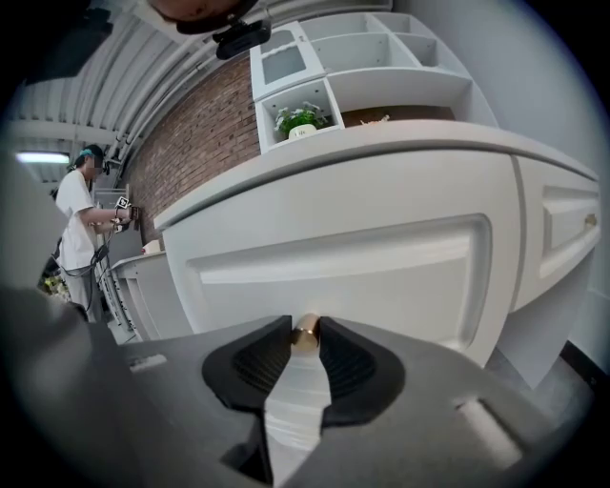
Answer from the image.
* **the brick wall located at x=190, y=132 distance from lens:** 89 cm
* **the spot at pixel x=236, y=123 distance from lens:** 78 cm
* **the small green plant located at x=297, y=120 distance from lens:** 45 cm
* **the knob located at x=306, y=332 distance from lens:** 10 cm
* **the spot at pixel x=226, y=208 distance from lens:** 11 cm
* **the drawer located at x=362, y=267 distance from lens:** 10 cm
